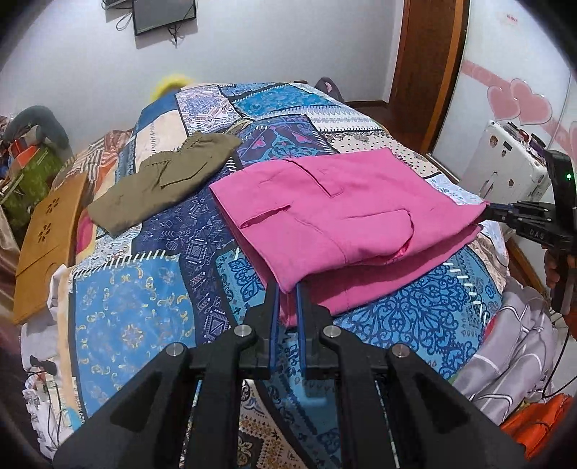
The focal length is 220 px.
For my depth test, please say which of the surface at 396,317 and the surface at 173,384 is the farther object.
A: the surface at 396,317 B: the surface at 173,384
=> A
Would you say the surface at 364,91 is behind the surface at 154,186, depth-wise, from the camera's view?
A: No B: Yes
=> B
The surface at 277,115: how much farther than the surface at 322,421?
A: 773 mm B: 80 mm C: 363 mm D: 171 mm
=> C
